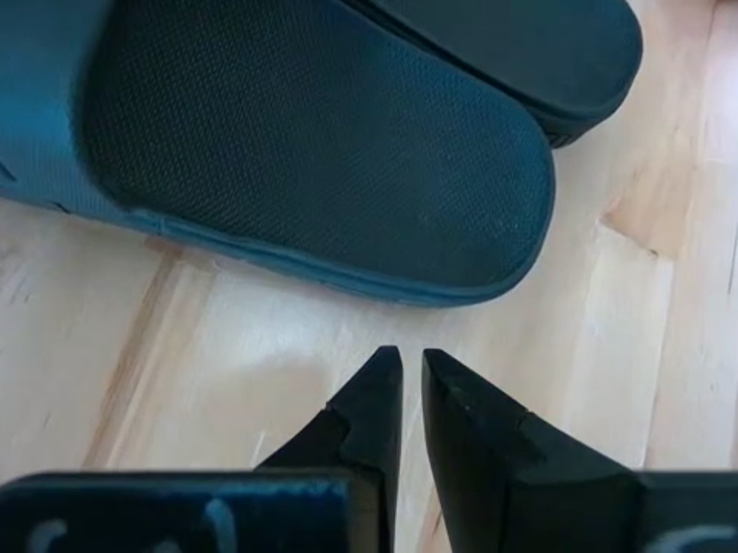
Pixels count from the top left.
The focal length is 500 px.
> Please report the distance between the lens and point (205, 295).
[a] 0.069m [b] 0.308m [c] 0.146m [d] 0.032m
c
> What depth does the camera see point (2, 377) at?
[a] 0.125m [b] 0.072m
a
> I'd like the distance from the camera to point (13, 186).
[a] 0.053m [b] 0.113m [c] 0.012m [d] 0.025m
b
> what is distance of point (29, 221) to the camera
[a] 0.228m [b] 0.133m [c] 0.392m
b
